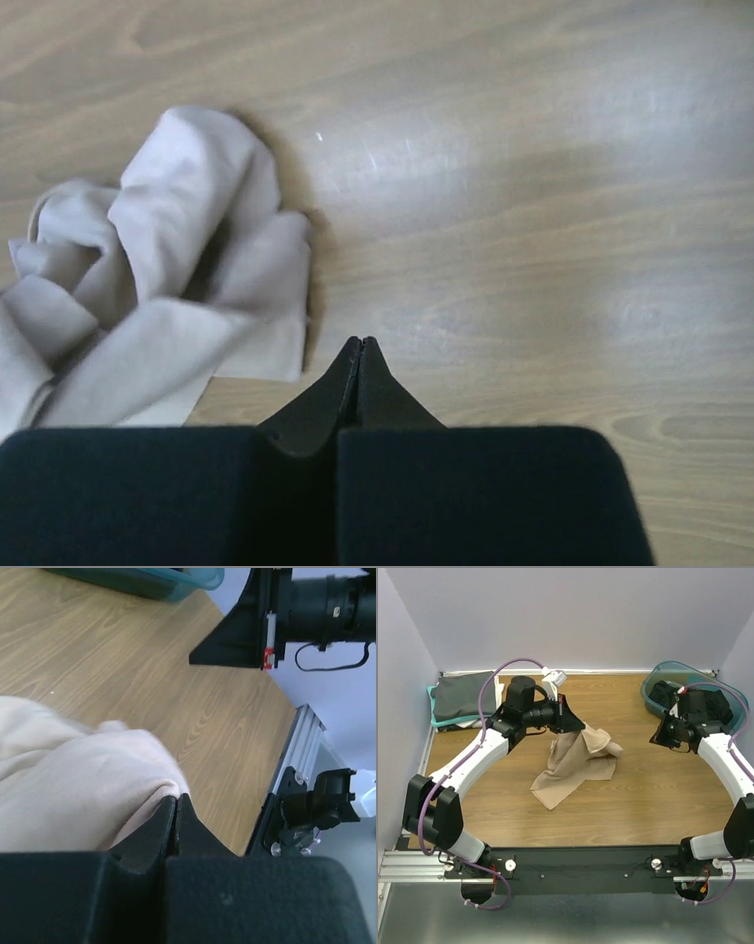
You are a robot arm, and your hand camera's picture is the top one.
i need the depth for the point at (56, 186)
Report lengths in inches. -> about 14.8 inches
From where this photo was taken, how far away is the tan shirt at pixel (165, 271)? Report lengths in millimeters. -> about 253 millimeters
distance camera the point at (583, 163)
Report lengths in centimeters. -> about 23.0 centimeters
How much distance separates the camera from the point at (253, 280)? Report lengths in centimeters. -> about 28.2 centimeters
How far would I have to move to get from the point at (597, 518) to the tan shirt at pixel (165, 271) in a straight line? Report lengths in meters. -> about 0.260 meters
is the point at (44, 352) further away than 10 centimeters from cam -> yes
